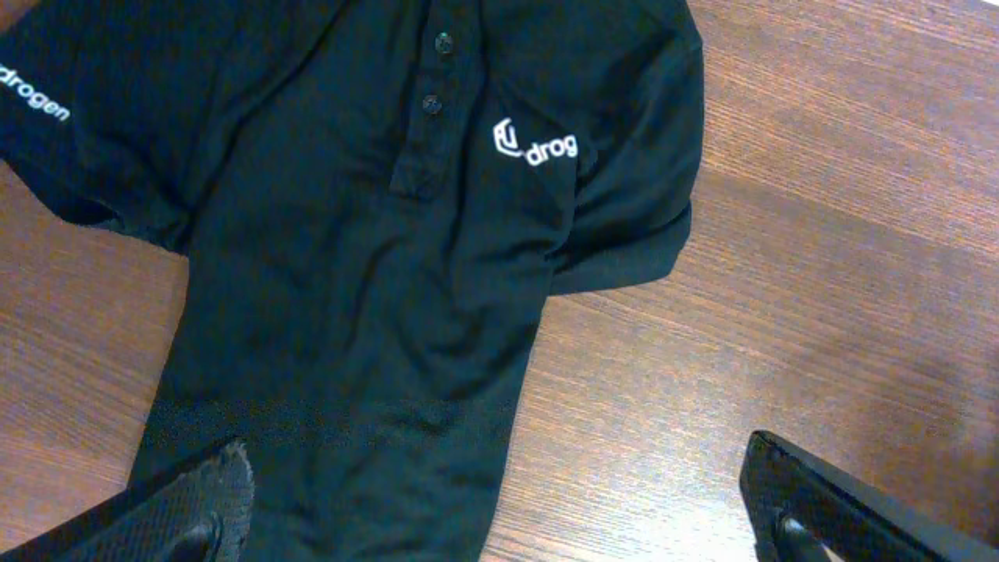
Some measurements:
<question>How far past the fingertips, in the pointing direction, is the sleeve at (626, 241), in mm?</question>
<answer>204 millimeters</answer>
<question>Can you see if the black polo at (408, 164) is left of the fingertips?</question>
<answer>Yes</answer>
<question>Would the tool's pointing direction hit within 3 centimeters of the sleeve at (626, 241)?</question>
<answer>No</answer>
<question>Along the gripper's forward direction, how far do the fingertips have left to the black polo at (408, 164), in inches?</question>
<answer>8.4 inches</answer>
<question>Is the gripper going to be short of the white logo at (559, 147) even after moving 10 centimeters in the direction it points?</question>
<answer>Yes</answer>
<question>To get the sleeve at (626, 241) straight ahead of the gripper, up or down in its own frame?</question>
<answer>Down</answer>
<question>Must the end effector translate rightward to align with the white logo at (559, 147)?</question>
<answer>Yes</answer>
